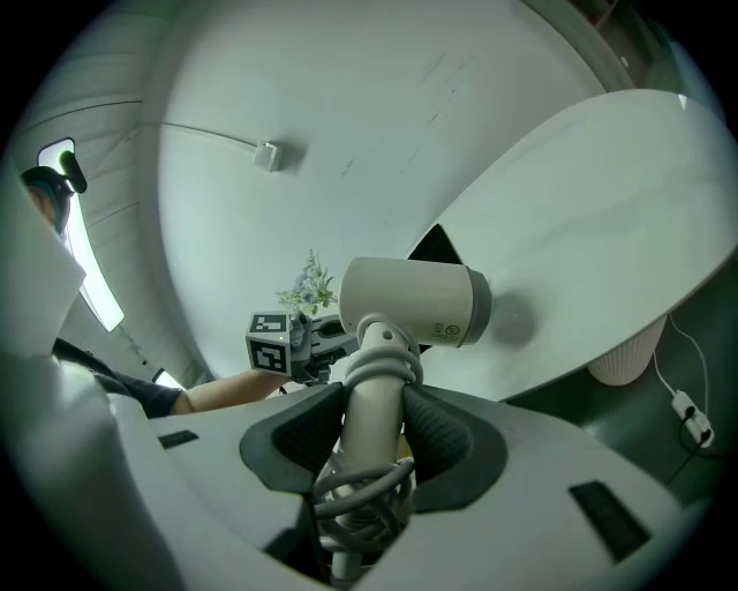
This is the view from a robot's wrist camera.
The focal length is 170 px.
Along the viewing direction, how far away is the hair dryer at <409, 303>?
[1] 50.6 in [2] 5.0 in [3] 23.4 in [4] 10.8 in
2
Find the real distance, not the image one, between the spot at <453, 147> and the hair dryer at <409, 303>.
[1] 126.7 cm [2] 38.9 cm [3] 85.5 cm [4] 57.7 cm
4
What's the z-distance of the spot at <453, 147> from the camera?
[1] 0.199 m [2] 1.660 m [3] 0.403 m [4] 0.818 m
3
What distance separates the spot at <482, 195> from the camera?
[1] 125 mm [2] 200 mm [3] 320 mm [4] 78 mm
3
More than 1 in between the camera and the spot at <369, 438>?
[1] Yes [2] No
1
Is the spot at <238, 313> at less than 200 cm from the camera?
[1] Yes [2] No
1
